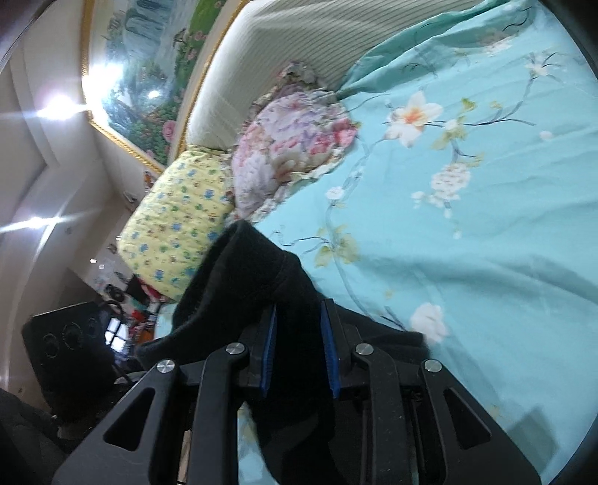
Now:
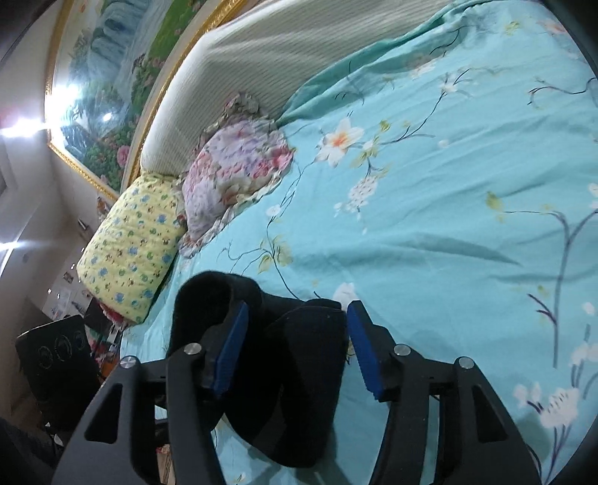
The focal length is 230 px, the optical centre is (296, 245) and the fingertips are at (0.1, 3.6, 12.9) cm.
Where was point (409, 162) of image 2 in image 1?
[508, 152]
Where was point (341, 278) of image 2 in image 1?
[424, 295]
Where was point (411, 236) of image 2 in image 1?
[527, 259]
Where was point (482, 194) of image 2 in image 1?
out of view
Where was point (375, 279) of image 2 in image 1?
[473, 308]
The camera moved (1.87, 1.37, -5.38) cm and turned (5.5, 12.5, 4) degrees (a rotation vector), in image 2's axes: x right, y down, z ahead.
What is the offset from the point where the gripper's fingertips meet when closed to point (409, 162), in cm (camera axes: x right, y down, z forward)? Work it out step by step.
Match in image 1: (508, 152)
Lens distortion: too large to triangulate
Depth by eye ≈ 20.4 cm
Right of the camera ≈ 11.6 cm
Down from the camera ≈ -8.6 cm
From the fingertips = (right, down, depth) − fingertips = (11.6, -8.6, 20.4) − (0.1, 3.6, 12.9) = (11.5, -12.2, 7.5) cm
Between the fingers? no
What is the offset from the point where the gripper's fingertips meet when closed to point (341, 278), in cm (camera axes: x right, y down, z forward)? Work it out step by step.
Match in image 1: (424, 295)
Lens distortion: too large to triangulate
Depth by eye ≈ 20.0 cm
Right of the camera = (x − centre x) × depth / focal length = (341 − 296) × 20.0 / 230 = 3.9 cm
Down from the camera = (y − centre y) × depth / focal length = (278 − 245) × 20.0 / 230 = 2.9 cm
From the fingertips = (right, down, depth) − fingertips = (3.9, 2.9, 20.0) − (0.1, 3.6, 12.9) = (3.8, -0.7, 7.1) cm
Between the fingers? no
